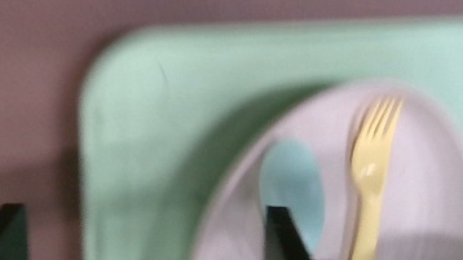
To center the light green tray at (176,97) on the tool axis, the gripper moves 10 mm to the right and 37 mm up.
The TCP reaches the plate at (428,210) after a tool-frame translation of 164 mm to the right, 43 mm down and 137 mm forward.
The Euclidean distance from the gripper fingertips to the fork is 164 mm.
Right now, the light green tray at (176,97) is 82 mm from the gripper tips.
